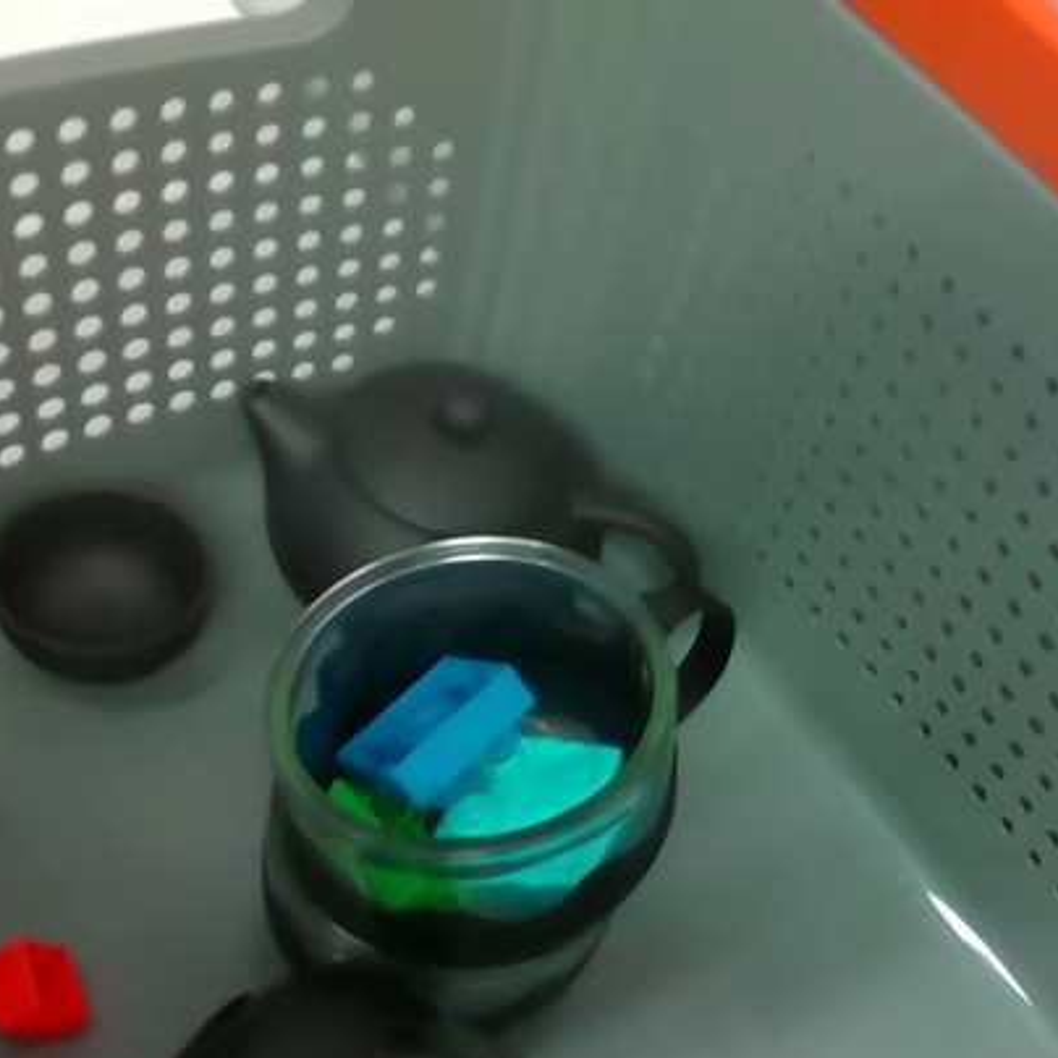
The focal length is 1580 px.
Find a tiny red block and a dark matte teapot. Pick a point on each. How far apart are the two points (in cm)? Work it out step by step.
Tiny red block: pixel (35, 985), depth ≈ 32.0 cm
Dark matte teapot: pixel (420, 472), depth ≈ 36.8 cm
Gap in the image plane ≈ 12.7 cm
Depth gap = 36.8 - 32.0 = 4.8 cm
Distance = √(gap in the image plane² + depth gap²) = √(12.7² + 4.8²) = 13.6 cm
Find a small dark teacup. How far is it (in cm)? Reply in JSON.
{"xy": [98, 580], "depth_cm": 37.3}
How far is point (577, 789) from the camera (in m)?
0.308
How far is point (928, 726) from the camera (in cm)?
38.5
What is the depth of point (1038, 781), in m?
0.363
